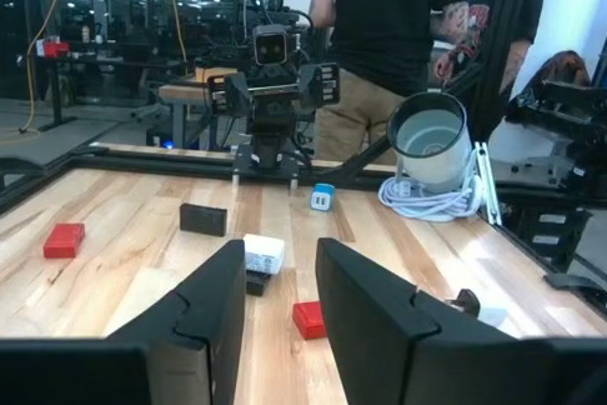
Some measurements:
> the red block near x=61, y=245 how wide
37 mm
